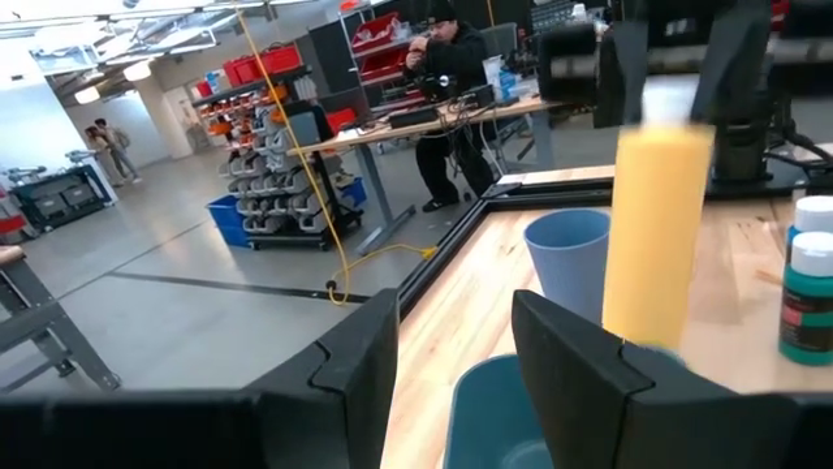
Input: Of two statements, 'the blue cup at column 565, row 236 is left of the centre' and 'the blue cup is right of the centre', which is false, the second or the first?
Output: the first
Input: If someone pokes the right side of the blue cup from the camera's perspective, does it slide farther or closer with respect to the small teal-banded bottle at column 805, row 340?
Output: farther
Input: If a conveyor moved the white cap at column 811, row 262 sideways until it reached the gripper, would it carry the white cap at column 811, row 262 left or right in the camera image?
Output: left
